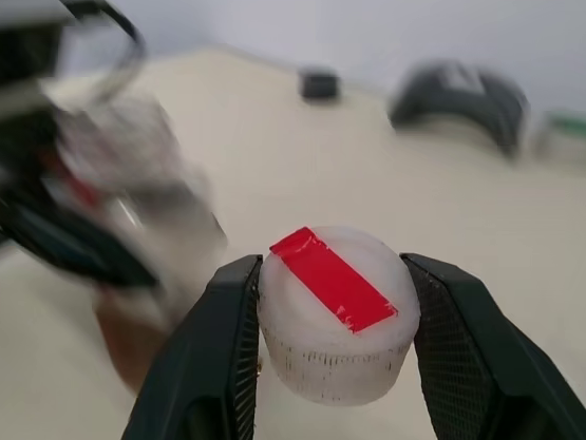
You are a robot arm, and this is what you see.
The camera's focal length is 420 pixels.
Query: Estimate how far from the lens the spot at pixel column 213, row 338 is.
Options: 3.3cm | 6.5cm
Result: 6.5cm
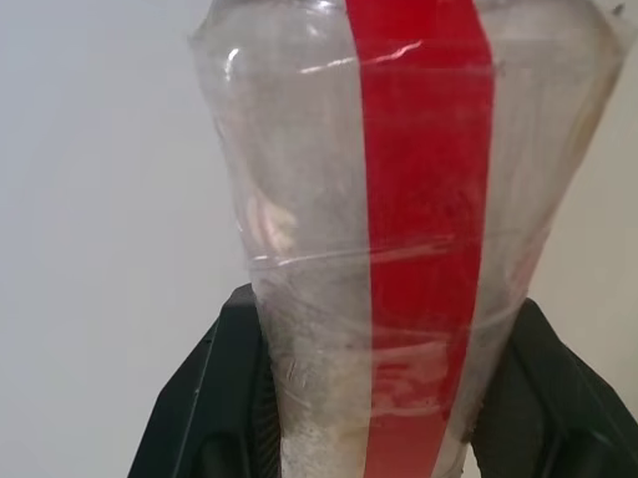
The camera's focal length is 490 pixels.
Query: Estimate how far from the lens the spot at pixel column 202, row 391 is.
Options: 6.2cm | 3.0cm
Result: 6.2cm
